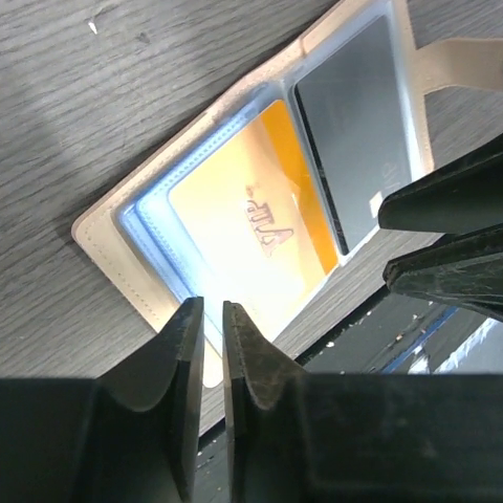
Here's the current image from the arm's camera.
After a vertical cut through the gripper's center, which piece, left or right, should I keep to hold on to the matte grey card near <355, 126>?
(A) right (B) left
-> (A)
To guide a person at the camera from the glossy orange card near <250, 224> to the matte grey card near <355, 126>, do I say go right or left?
(A) left (B) right
-> (B)
